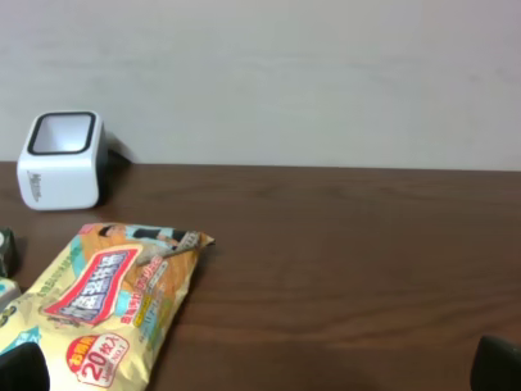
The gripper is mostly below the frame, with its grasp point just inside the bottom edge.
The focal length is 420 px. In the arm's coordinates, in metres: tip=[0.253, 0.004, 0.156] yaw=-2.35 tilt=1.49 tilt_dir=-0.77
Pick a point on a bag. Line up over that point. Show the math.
Bag: at (109, 314)
Spot straight below the gripper: below the image
Offset right in the image ≈ -0.102 m
Offset up in the image ≈ 0.156 m
Image right, in the arm's axes = (cos(yaw), sin(yaw)) = (cos(-2.35), sin(-2.35)) = (-0.703, -0.711)
Image up, in the arm's axes = (-sin(yaw), cos(yaw)) = (0.711, -0.703)
Move = offset right · image right + offset up · image up = -0.102 · (-0.703, -0.711) + 0.156 · (0.711, -0.703) = (0.183, -0.037) m
Goal = tip + move = (0.253, 0.004) + (0.183, -0.037) = (0.436, -0.033) m
Length of the move = √(0.183² + (-0.037)²) = 0.187 m
Lined up to begin with (within 0.02 m)? 0.187 ≥ 0.02, so no
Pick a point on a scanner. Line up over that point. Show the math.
Scanner: at (62, 162)
Spot straight below the gripper: below the image
Offset right in the image ≈ -0.216 m
Offset up in the image ≈ 0.370 m
Image right, in the arm's axes = (cos(yaw), sin(yaw)) = (cos(-2.35), sin(-2.35)) = (-0.703, -0.711)
Image up, in the arm's axes = (-sin(yaw), cos(yaw)) = (0.711, -0.703)
Move = offset right · image right + offset up · image up = -0.216 · (-0.703, -0.711) + 0.370 · (0.711, -0.703) = (0.415, -0.107) m
Goal = tip + move = (0.253, 0.004) + (0.415, -0.107) = (0.668, -0.103) m
Length of the move = √(0.415² + (-0.107)²) = 0.429 m
Lined up to begin with (within 0.02 m)? 0.429 ≥ 0.02, so no
